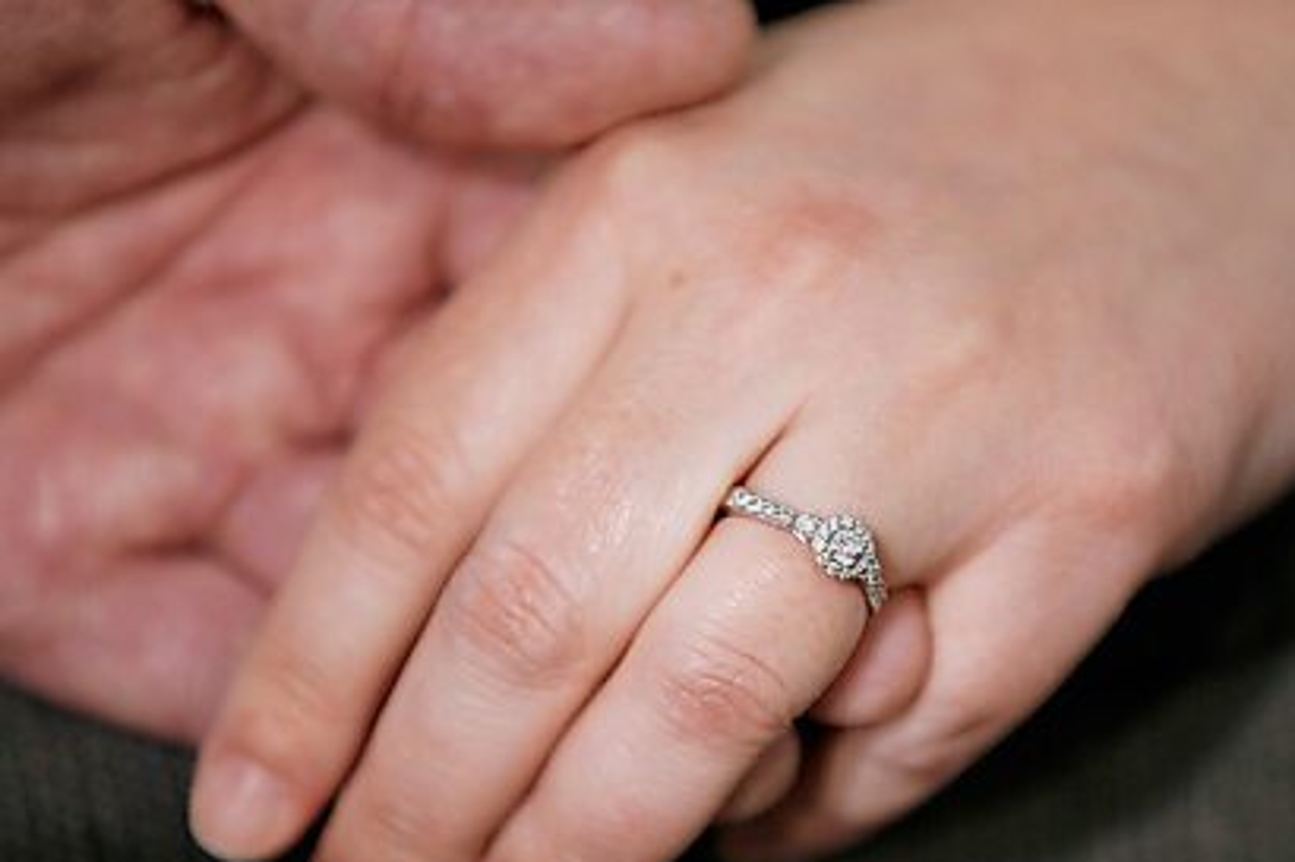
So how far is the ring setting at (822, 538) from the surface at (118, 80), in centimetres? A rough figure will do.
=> 10
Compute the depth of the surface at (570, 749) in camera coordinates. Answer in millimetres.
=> 301
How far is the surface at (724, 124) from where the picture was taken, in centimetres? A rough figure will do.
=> 32
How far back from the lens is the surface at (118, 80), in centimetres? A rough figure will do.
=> 32
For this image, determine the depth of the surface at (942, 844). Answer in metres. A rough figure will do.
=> 0.33
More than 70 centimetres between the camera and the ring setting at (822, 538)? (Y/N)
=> N
